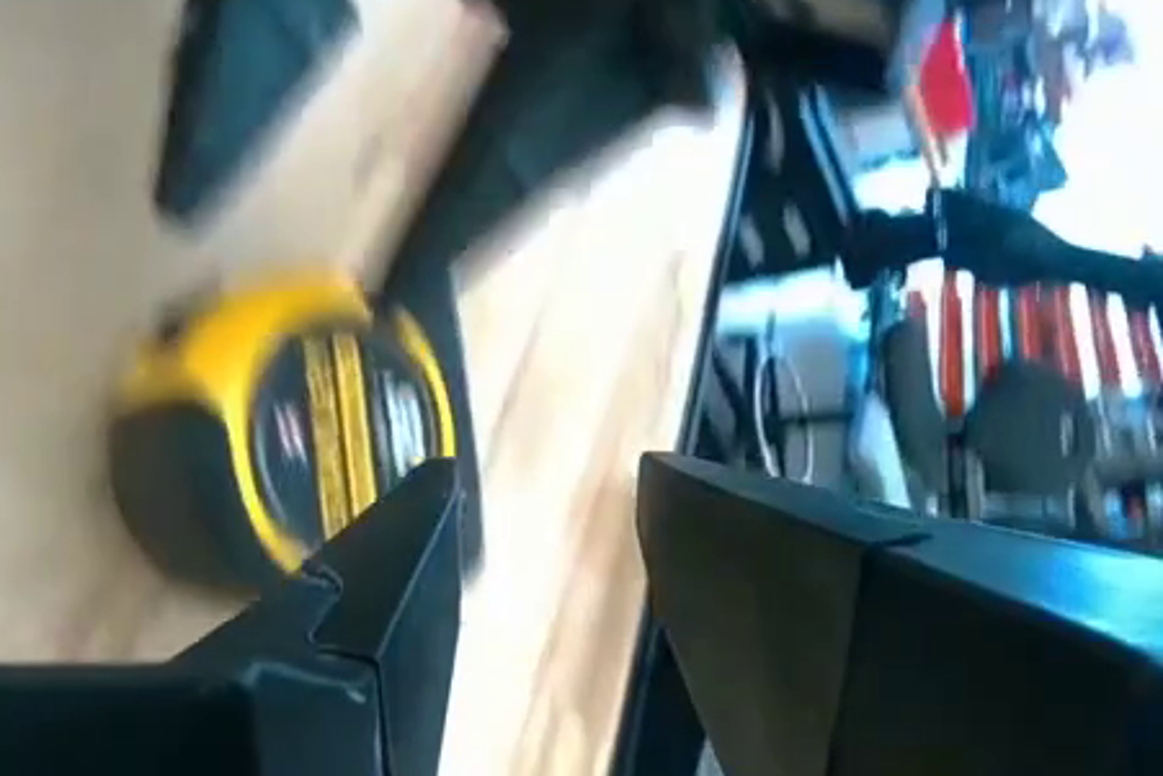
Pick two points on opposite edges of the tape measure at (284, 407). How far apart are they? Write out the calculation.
Physical span ~ 8.6 cm
Edge pixels: (126, 520), (412, 317)
Apparent span = sqrt((412 - 126)**2 + (520 - 317)**2) = 351 px
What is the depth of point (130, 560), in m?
0.204
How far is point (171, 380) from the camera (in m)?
0.180
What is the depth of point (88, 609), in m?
0.195
